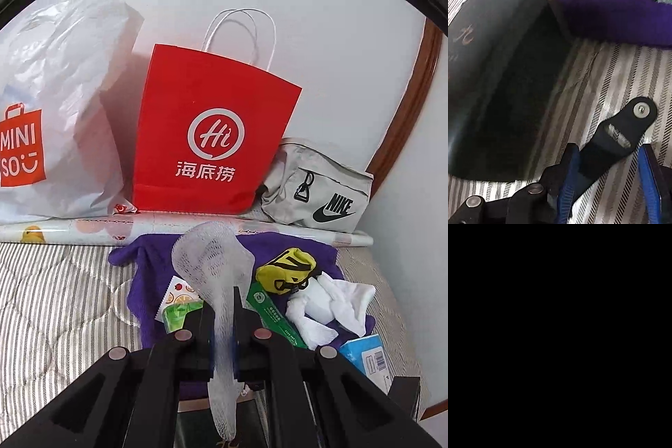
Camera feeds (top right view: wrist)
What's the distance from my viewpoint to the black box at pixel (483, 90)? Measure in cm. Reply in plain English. The depth of the black box at pixel (483, 90) is 9.8 centimetres.
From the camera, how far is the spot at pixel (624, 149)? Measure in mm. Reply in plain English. Measured from the camera, the spot at pixel (624, 149) is 123 millimetres away.
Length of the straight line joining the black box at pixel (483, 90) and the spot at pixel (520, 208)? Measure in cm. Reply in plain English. The actual distance between the black box at pixel (483, 90) and the spot at pixel (520, 208) is close to 5.7 centimetres.
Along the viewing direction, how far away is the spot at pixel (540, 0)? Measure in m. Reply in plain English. From where the picture was taken, the spot at pixel (540, 0) is about 0.109 metres away.
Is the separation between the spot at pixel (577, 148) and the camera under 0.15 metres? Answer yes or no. yes
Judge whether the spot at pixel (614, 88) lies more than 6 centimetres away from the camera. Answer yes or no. yes
